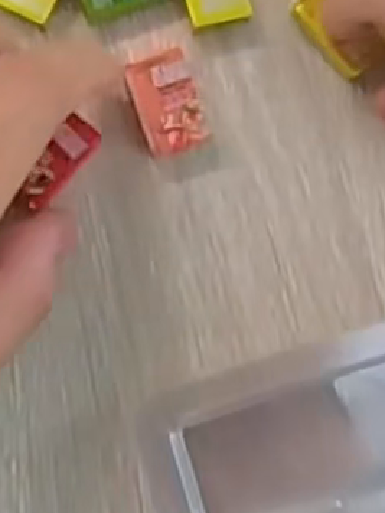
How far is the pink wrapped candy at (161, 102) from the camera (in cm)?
24.0
